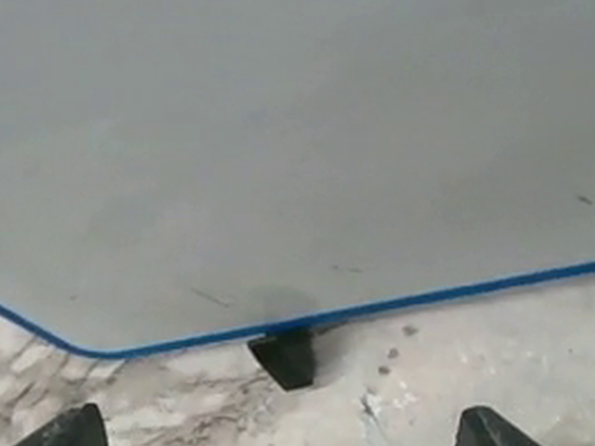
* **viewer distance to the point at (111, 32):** 215 millimetres
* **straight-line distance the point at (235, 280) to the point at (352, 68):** 119 millimetres
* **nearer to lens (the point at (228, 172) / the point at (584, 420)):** the point at (228, 172)
